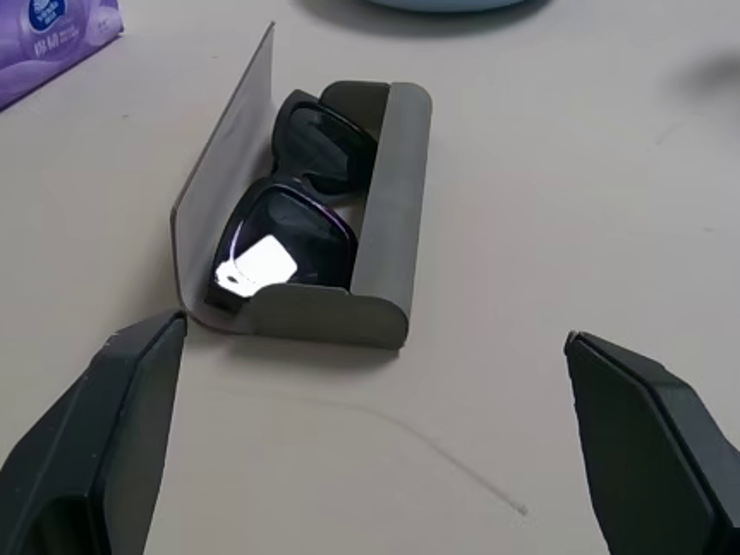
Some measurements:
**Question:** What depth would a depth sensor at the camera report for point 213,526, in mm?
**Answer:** 203 mm

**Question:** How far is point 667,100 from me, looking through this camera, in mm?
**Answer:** 399 mm

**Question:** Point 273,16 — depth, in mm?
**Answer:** 479 mm

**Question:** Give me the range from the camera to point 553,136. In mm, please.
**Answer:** 371 mm

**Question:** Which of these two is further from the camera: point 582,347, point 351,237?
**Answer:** Point 351,237

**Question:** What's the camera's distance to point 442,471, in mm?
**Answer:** 220 mm

